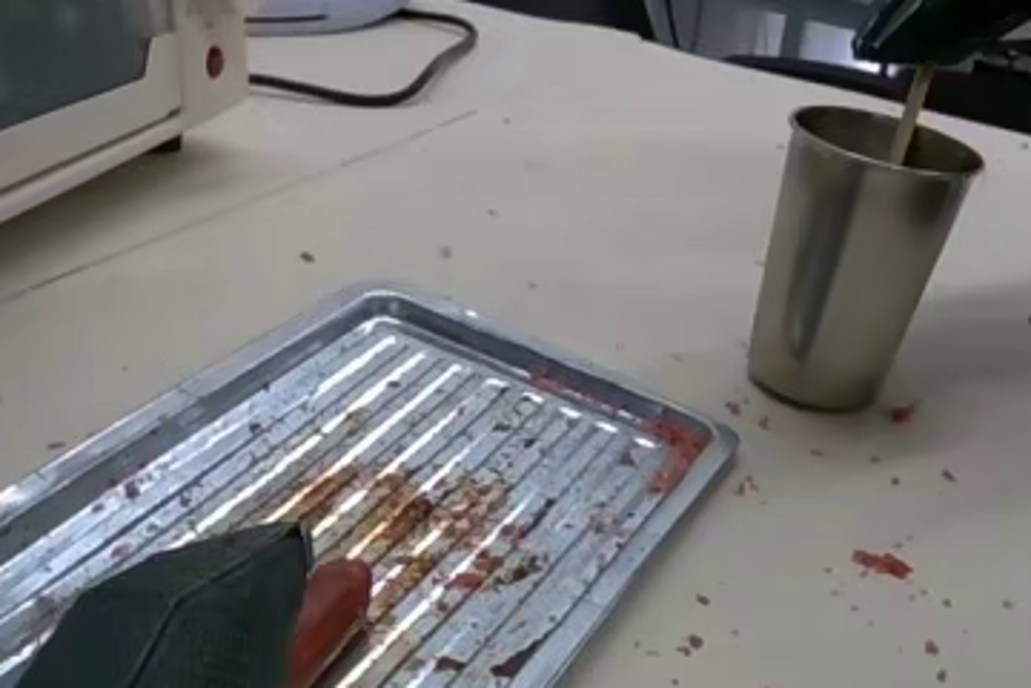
What would you say the width of the cup is? No need to be exact.

Around 52 mm

Longest side of the cup — how long? No need to be exact.

Around 98 mm

Please identify which of the wooden skewer and the sausage near (339, 589) is nearest the camera.

The sausage

Compute the norm of the vector from the sausage near (339, 589) to the cup near (860, 222). No need to be exact.

Around 197 mm

